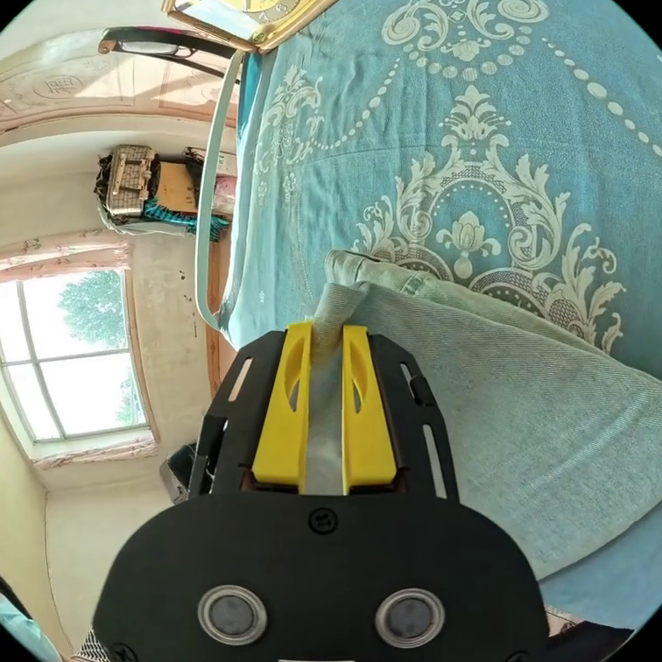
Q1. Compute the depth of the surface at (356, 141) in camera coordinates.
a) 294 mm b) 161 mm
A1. a

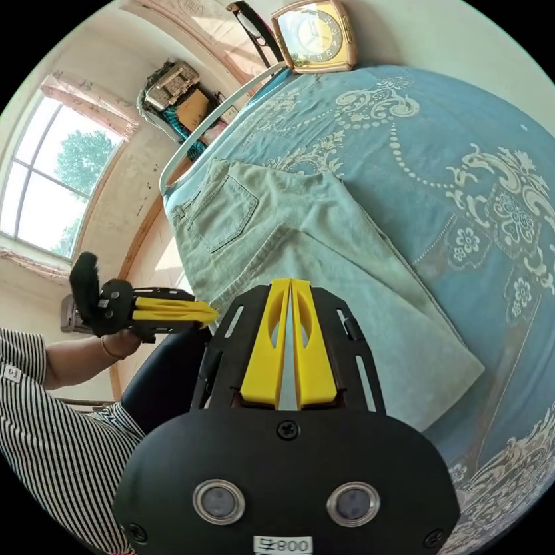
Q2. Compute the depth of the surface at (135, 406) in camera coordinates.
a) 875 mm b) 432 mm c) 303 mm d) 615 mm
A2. c

